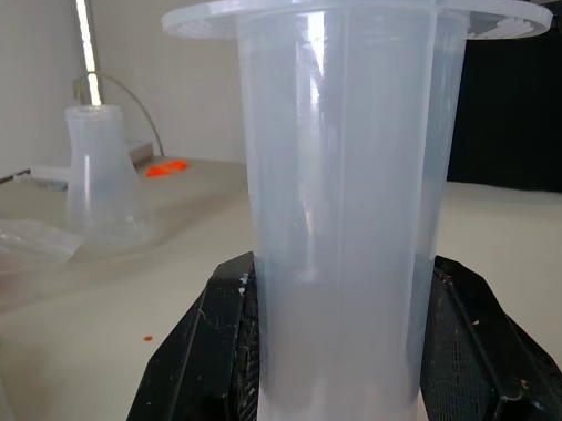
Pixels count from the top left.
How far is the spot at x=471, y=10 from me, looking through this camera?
approximately 6.5 cm

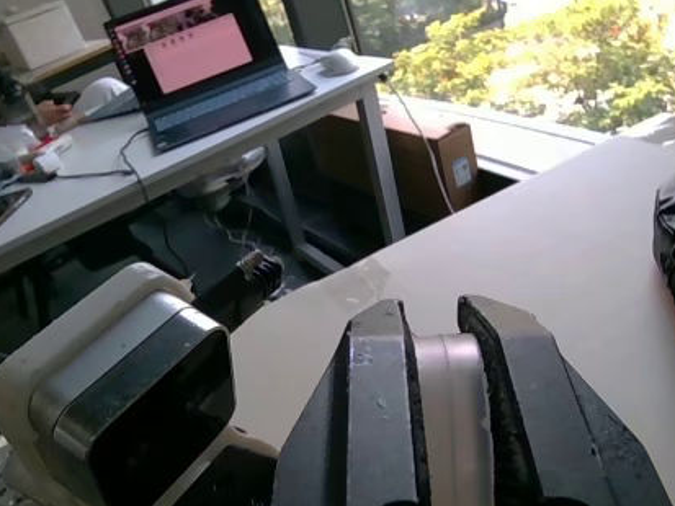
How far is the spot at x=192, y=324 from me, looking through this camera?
approximately 14.8 cm

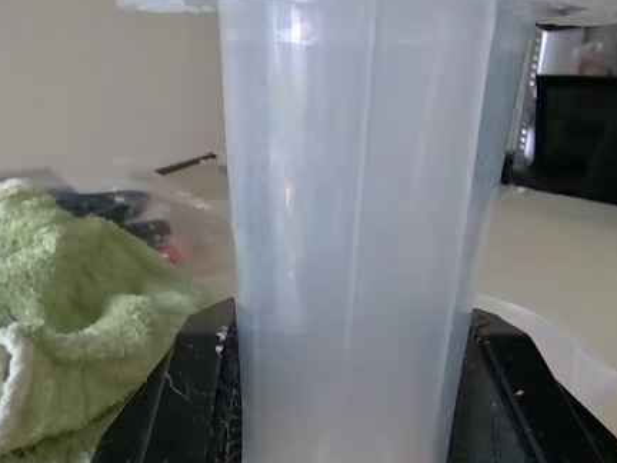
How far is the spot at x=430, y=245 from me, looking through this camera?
approximately 7.1 cm

